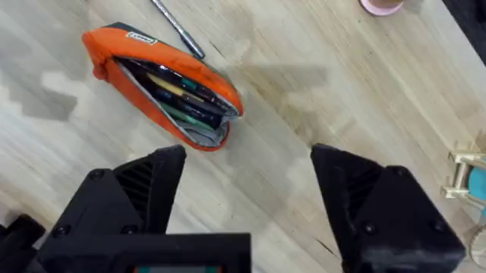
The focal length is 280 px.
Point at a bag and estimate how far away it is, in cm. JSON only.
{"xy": [164, 83], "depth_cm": 39.4}
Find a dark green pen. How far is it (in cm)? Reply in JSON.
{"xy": [186, 114], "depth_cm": 41.1}
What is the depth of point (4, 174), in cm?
43.6
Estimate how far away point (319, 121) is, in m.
0.464
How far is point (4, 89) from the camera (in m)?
0.410
